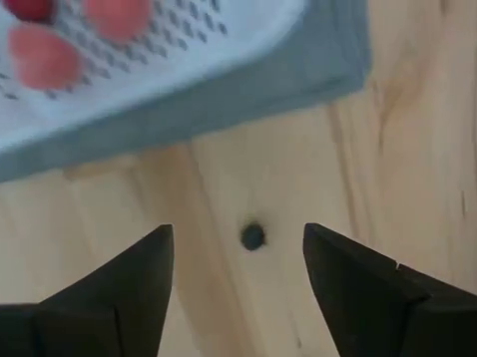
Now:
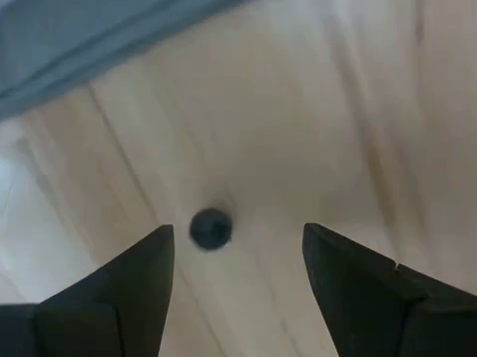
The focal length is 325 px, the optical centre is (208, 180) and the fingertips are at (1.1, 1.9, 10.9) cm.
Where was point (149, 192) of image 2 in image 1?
[214, 208]
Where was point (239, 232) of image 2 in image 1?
[271, 237]
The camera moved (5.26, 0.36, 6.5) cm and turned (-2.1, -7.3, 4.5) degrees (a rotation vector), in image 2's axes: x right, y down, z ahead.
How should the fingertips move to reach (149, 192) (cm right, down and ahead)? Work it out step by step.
Same point in image 1: (214, 208)
Lens distortion: small
Corrected for the turn = (214, 208) rotated by (2.1, 7.3, -4.5) degrees = (257, 194)
Shift in x = 257 - 149 = 108 px
Pixels from centre = 257 - 208 = 49 px
Depth = (focal length * move right - pixels from centre * move ahead) / shift = (325 * 5.26 - 49 * 6.5) / 108 = (1709.5 - 318.5) / 108 = 1391 / 108 = 12.9 cm
Right of the camera = (x - centre x) * depth / focal length = (149 - 208) * 12.9 / 325 = -2.3 cm
Down from the camera = (y - centre y) * depth / focal length = (192 - 180) * 12.9 / 325 = 0.5 cm
Offset = (right, down, depth) - fingertips = (-2.3, 0.5, 12.9) - (1.1, 1.9, 10.9) = (-3.4, -1.4, 2.0) cm
Between the fingers? no
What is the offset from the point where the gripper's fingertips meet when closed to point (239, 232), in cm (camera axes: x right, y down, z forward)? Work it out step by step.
Same point in image 1: (271, 237)
Lens distortion: small
Corrected for the turn = (271, 237) rotated by (2.1, 7.3, -4.5) degrees = (319, 220)
Shift in x = 319 - 239 = 80 px
Pixels from centre = 319 - 208 = 111 px
Depth = (focal length * move right - pixels from centre * move ahead) / shift = (325 * 5.26 - 111 * 6.5) / 80 = (1709.5 - 721.5) / 80 = 988 / 80 = 12.3 cm
Right of the camera = (x - centre x) * depth / focal length = (239 - 208) * 12.3 / 325 = 1.2 cm
Down from the camera = (y - centre y) * depth / focal length = (232 - 180) * 12.3 / 325 = 2.0 cm
Offset = (right, down, depth) - fingertips = (1.2, 2.0, 12.3) - (1.1, 1.9, 10.9) = (0.1, 0.1, 1.4) cm
Between the fingers? maybe
